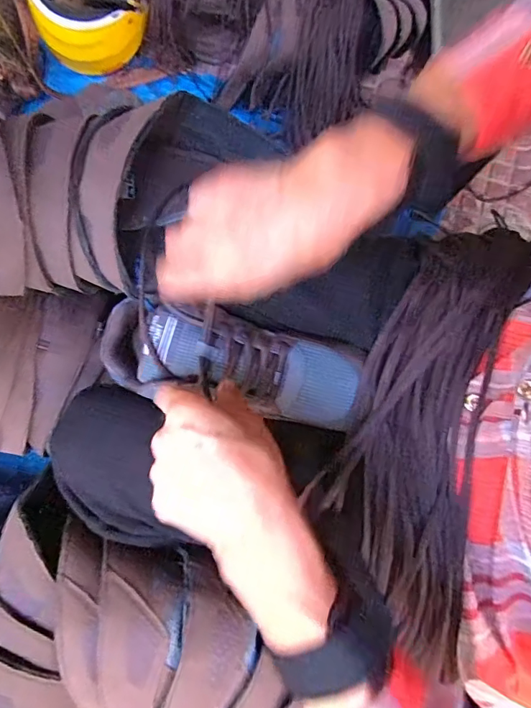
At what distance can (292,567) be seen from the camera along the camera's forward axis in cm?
23.8

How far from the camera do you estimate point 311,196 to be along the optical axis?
255 millimetres

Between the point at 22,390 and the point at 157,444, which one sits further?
the point at 22,390

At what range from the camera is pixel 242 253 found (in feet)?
0.865

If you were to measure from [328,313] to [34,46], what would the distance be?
2.672 feet

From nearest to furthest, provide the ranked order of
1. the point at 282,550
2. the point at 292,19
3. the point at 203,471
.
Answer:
the point at 282,550 < the point at 203,471 < the point at 292,19

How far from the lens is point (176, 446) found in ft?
0.895

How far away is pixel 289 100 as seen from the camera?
0.788 metres

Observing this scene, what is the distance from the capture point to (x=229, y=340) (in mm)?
375

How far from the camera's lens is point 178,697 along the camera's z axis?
15.20 inches

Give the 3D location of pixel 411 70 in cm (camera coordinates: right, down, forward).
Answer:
(29.2, -57.5, 88.4)

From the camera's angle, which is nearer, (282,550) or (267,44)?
(282,550)

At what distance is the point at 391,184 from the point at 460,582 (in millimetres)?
263

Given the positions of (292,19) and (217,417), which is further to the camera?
(292,19)

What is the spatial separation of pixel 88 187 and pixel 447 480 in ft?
1.161

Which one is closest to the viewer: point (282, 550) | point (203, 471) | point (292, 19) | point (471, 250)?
point (282, 550)

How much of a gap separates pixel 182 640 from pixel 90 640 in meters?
0.072

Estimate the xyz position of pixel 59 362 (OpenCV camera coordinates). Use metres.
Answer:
(-0.207, 0.006, 0.447)

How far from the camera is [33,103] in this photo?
771 millimetres

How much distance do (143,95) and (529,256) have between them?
2.556 ft

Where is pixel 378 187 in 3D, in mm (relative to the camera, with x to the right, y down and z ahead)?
(62, -94, 250)

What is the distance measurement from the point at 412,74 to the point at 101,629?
1020mm

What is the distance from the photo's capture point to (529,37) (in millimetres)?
231
